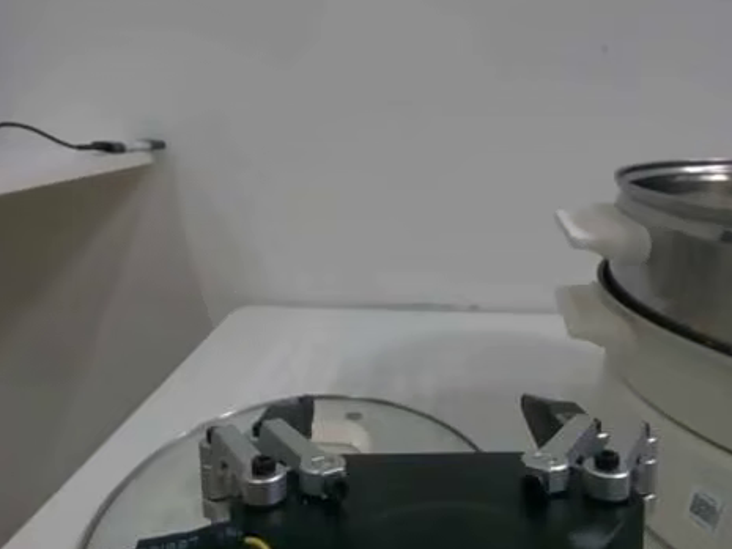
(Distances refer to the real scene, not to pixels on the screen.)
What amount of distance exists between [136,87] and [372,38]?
31.0 cm

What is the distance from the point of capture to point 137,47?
65.8 centimetres

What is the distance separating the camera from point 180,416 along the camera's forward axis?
0.49m

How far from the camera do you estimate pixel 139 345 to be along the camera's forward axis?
80.2 centimetres

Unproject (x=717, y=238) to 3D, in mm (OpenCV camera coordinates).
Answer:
(173, -18, 245)

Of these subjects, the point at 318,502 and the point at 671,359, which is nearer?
the point at 318,502

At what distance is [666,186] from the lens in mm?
411

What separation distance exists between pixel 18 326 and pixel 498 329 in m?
0.73

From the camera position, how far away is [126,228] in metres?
0.74

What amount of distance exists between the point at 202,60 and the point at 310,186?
0.20 meters

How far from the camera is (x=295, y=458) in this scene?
16.6 cm

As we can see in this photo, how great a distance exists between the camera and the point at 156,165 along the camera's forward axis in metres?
0.70

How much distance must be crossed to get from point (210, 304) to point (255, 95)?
0.987 feet

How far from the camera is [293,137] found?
66.3 cm

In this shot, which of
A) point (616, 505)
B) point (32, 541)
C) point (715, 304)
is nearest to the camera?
point (616, 505)

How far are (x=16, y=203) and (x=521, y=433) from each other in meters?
0.74

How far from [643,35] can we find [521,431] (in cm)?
45.2

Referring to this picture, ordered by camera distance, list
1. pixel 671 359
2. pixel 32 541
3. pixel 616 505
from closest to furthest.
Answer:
1. pixel 616 505
2. pixel 671 359
3. pixel 32 541

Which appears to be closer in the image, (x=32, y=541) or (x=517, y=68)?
(x=32, y=541)

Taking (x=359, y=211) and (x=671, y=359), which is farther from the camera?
(x=359, y=211)

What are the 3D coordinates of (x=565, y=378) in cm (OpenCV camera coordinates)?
(20.8, 10.8, 52.4)

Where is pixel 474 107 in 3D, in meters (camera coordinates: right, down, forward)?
(0.130, -0.199, 0.614)

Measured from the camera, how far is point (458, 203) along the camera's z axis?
656mm
